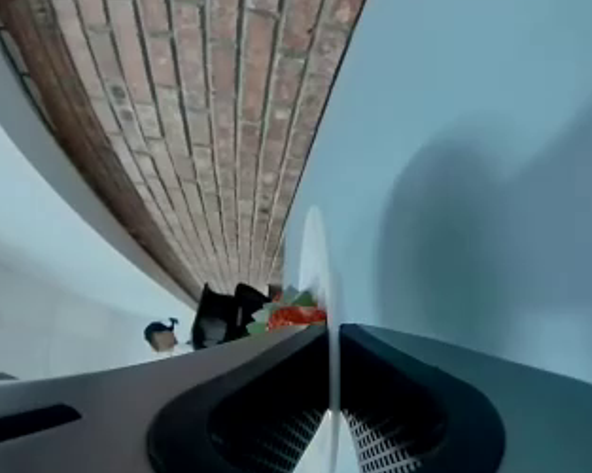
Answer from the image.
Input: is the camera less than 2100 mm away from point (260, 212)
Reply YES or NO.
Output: YES.
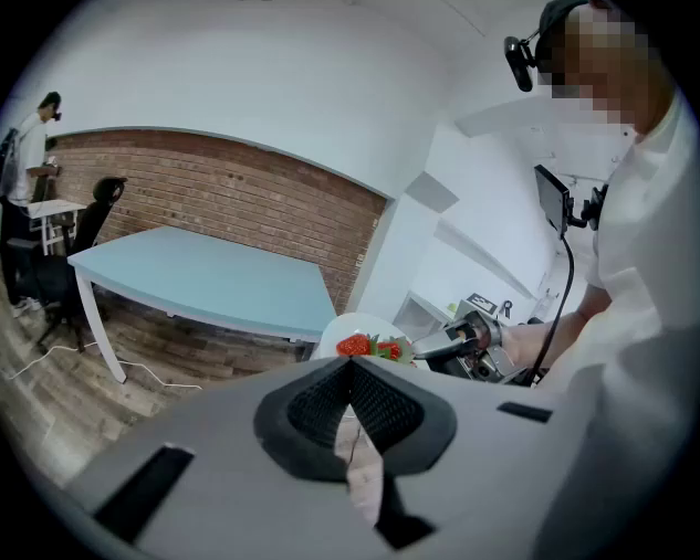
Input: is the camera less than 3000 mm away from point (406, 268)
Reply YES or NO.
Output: YES.
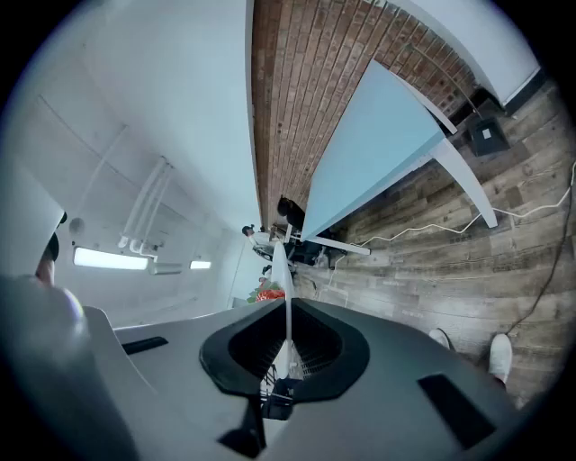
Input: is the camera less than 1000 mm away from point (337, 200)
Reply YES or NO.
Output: YES.
